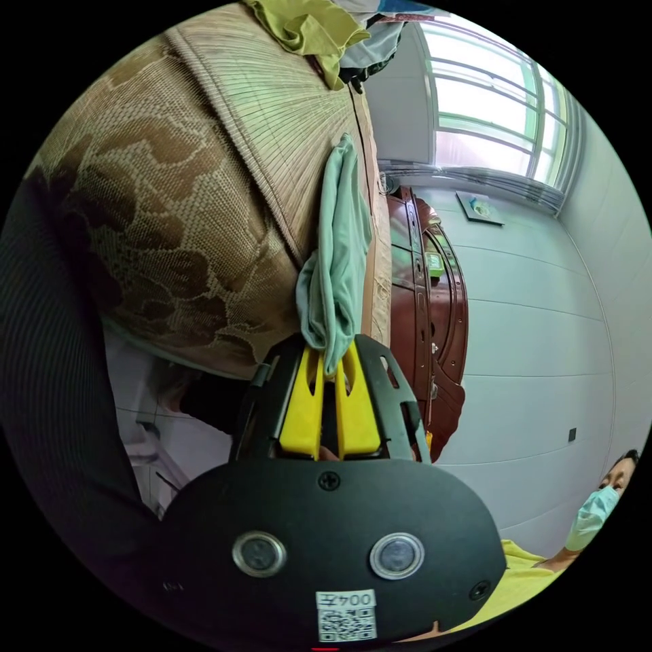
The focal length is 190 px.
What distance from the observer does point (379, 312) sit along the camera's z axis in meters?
1.678

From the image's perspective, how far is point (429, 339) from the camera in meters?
1.884

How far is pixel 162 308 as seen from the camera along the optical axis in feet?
0.601

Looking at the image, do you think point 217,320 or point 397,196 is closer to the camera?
point 217,320

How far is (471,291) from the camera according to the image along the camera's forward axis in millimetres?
2284

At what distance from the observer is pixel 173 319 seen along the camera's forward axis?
204 mm

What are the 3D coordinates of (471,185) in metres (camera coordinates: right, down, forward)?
(3.105, -3.238, 2.735)

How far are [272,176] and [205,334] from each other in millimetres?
233

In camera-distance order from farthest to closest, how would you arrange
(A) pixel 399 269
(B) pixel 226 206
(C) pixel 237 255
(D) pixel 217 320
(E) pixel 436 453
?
(A) pixel 399 269 → (E) pixel 436 453 → (D) pixel 217 320 → (C) pixel 237 255 → (B) pixel 226 206

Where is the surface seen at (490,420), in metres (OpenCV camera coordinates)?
(1.950, 1.076, 1.672)

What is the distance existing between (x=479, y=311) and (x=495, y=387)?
1.046 m

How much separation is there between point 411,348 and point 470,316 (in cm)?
118.3

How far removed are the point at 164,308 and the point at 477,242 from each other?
3.951 metres

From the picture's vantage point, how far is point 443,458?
5.498 ft

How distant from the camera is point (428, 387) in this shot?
5.631ft

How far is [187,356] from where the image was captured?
0.327m

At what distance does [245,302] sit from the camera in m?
0.235

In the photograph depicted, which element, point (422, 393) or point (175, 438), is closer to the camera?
point (175, 438)

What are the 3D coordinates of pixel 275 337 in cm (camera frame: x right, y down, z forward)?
(-9.6, 1.0, 32.5)

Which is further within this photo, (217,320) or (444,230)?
(444,230)

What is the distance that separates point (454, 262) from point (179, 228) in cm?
318.9

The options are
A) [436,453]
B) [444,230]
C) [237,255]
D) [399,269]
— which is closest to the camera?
[237,255]

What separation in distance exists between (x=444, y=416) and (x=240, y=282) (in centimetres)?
228.7
